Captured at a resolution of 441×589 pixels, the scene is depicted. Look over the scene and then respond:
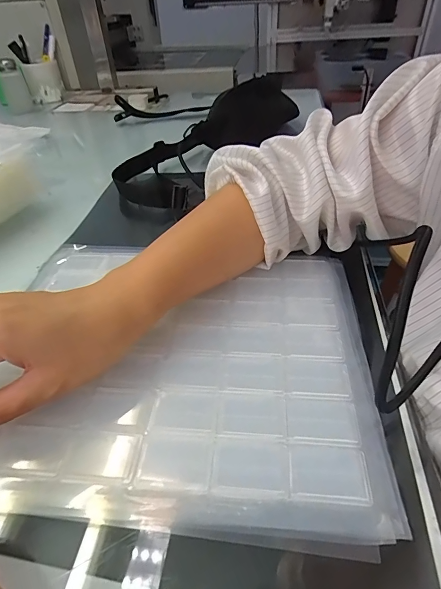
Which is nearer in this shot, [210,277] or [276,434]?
[276,434]

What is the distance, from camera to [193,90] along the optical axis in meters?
1.041

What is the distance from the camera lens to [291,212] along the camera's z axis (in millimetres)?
311

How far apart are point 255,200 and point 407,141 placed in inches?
4.54

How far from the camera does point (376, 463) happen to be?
20.0 centimetres

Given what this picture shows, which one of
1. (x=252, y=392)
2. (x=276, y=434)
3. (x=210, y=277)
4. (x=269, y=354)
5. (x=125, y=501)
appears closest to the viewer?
(x=125, y=501)

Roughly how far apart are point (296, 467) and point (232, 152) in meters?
0.260

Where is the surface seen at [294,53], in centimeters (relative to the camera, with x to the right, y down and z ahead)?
(30.1, -98.3, 148.7)

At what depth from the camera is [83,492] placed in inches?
7.64

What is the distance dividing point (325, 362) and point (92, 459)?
16.0 centimetres

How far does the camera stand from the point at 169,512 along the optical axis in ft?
0.614

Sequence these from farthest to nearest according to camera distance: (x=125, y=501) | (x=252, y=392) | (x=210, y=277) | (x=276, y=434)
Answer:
(x=210, y=277), (x=252, y=392), (x=276, y=434), (x=125, y=501)

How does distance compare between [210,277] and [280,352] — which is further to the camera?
[210,277]

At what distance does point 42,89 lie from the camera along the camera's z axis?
3.258 ft

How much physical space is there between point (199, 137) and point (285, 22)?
4.572 feet

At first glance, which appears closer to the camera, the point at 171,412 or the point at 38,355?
the point at 38,355

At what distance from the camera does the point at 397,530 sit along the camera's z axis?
0.177m

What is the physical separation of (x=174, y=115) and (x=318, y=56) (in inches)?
42.01

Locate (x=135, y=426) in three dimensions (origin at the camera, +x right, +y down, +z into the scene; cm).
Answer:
(-5.2, 8.0, 22.2)

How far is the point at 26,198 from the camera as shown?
0.463 metres

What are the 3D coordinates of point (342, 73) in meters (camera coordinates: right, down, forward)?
(0.412, -0.745, 1.230)

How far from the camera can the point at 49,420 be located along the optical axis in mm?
227

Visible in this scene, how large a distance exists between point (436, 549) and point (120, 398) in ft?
0.627
